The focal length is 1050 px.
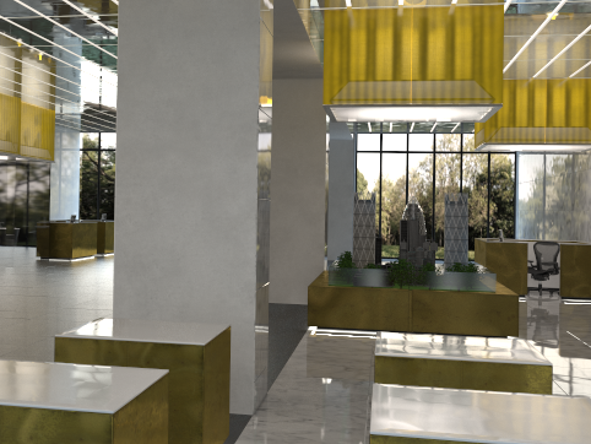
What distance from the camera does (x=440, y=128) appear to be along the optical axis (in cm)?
4740

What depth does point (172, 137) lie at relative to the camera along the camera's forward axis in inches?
460

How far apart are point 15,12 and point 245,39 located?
9.21m

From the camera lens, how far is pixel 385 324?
1974cm

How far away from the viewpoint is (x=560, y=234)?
37667mm

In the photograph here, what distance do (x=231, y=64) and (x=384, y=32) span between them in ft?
26.9

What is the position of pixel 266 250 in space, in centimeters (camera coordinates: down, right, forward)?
(34, -37, 1267)

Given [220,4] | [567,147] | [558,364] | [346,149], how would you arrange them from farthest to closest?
[346,149] → [567,147] → [558,364] → [220,4]

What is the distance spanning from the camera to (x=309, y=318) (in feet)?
65.1

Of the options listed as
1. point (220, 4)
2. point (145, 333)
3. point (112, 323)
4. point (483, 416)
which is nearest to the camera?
point (483, 416)

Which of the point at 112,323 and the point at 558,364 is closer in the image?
the point at 112,323

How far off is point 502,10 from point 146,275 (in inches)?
395

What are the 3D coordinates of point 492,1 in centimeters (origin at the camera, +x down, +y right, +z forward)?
(-380, 330, 1889)

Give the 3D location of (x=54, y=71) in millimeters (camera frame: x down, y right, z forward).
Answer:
(-4130, -6559, 28026)

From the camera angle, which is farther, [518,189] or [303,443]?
[518,189]

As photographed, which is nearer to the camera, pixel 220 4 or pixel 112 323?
pixel 112 323

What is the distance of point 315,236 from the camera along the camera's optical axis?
83.3 feet

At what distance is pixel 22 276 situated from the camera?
31.2 metres

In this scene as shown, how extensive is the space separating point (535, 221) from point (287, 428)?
3424 centimetres

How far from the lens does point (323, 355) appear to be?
54.9ft

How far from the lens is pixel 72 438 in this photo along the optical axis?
18.5ft

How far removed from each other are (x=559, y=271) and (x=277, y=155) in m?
9.07

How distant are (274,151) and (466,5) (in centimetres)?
746
